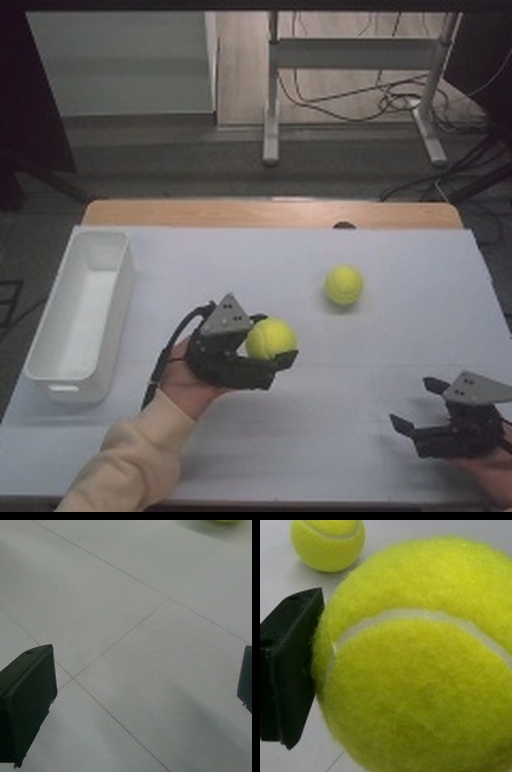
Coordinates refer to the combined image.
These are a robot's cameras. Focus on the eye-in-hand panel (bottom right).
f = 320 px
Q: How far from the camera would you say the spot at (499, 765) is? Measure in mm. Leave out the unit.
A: 80
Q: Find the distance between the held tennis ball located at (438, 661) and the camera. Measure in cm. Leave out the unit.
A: 7.3
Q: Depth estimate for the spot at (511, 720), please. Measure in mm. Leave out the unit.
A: 75
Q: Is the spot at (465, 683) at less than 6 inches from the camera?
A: Yes
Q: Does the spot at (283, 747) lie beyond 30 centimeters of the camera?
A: No
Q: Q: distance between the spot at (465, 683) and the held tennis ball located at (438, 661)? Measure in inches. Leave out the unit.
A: 0.3
